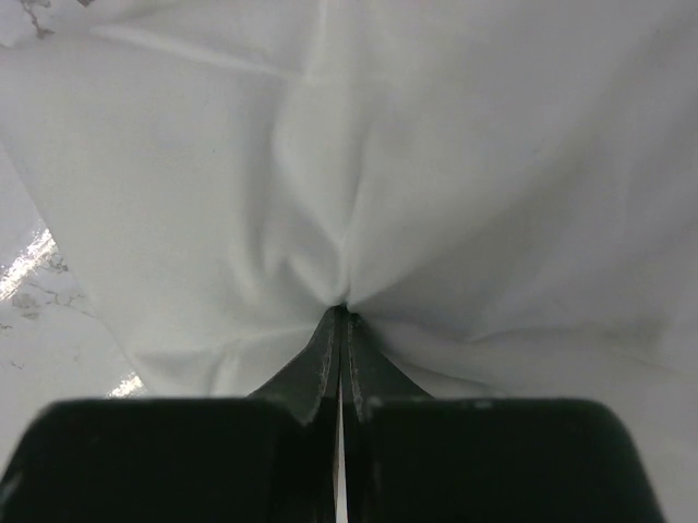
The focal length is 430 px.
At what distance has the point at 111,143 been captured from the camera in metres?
0.139

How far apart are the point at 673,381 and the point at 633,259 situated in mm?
53

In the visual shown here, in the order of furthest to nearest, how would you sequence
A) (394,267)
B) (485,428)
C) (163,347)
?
1. (163,347)
2. (394,267)
3. (485,428)

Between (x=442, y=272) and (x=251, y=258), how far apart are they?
0.214 feet

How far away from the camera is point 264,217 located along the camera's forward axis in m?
0.143

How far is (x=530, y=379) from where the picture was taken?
155 millimetres

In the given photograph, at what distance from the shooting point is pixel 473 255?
139mm

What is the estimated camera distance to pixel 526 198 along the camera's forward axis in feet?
0.428

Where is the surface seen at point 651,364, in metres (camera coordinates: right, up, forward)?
(0.108, -0.036, 0.150)

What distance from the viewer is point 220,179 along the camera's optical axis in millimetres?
140

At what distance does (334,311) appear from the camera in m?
0.142

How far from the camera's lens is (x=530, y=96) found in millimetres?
121

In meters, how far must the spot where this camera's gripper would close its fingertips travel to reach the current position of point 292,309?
0.018

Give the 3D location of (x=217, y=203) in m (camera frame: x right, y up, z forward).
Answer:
(-0.044, 0.020, 0.144)

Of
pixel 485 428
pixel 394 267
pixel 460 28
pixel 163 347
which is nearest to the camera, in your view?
pixel 485 428

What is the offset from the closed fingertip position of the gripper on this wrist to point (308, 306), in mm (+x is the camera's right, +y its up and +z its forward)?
(-12, 5, 3)

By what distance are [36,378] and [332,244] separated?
164 millimetres

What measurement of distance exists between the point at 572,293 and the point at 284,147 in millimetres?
106

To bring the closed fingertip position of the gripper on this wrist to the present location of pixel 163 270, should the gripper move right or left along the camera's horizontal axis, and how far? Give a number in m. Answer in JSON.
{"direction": "left", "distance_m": 0.064}

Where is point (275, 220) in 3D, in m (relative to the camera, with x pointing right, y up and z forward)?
(-0.024, 0.014, 0.143)

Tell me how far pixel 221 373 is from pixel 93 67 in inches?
4.44

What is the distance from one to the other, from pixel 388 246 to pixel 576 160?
6.1cm

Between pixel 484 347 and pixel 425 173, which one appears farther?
pixel 484 347

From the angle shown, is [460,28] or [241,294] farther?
[241,294]

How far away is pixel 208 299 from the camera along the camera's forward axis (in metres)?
0.156

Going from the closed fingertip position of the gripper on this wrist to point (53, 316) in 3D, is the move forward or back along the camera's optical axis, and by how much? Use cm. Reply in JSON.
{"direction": "forward", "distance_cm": 3.2}
